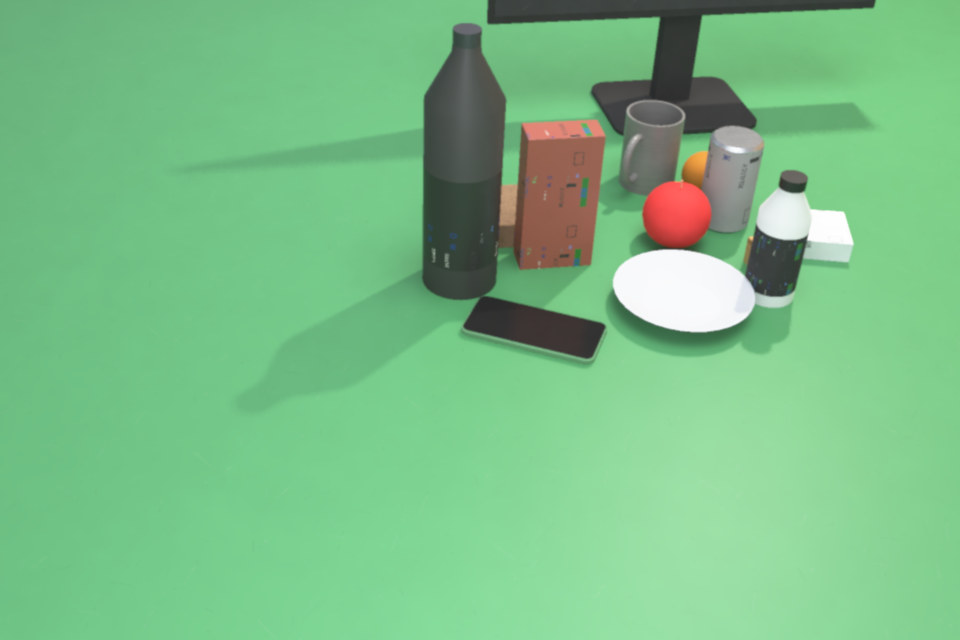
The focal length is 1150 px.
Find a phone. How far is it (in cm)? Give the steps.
Location: (535, 330)
Edge pixels: (469, 313), (600, 345)
Size in pixels = √((600 - 469)² + (345 - 313)²) = 135 px
Actual size ≈ 15.2 cm
Depth = focal length · actual size / size in pixels = 1150 · 15.2 / 135 = 129.5 cm
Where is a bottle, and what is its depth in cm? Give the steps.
Location: (780, 242)
Edge pixels: (764, 305), (796, 170)
Size in pixels = √((796 - 764)² + (305 - 170)²) = 139 px
Actual size ≈ 16.3 cm
Depth = focal length · actual size / size in pixels = 1150 · 16.3 / 139 = 134.9 cm
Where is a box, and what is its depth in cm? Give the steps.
Location: (558, 193)
Edge pixels: (517, 192), (598, 197)
Size in pixels = √((598 - 517)² + (197 - 192)²) = 81 px
Actual size ≈ 9.6 cm
Depth = focal length · actual size / size in pixels = 1150 · 9.6 / 81 = 136.3 cm
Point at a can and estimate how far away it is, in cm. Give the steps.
Location: (732, 177)
Edge pixels: (719, 232), (740, 127)
Size in pixels = √((740 - 719)² + (232 - 127)²) = 107 px
Actual size ≈ 13.3 cm
Depth = focal length · actual size / size in pixels = 1150 · 13.3 / 107 = 142.9 cm
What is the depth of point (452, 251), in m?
1.287
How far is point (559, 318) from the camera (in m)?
1.292
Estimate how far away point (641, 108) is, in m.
1.532
